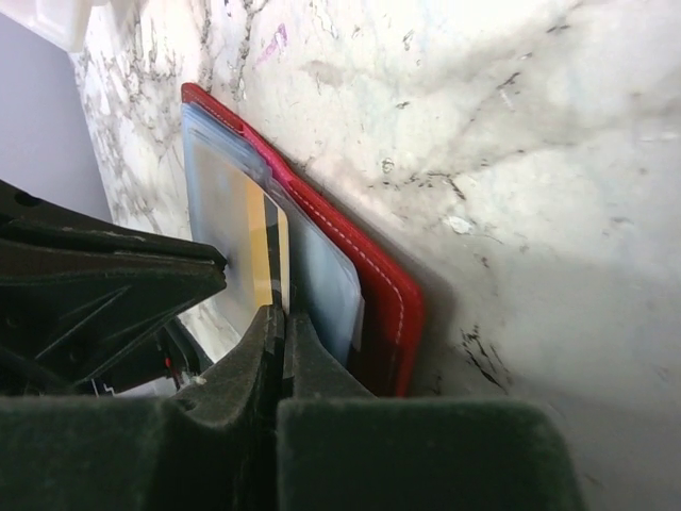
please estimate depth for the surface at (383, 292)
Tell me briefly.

Approximately 11.3 cm.

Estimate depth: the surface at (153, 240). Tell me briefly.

Close to 18.2 cm.

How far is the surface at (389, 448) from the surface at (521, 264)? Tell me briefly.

Approximately 6.2 cm.

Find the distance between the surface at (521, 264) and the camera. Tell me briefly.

Somewhere near 8.5 cm.

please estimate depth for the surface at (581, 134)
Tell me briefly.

Around 7.0 cm.

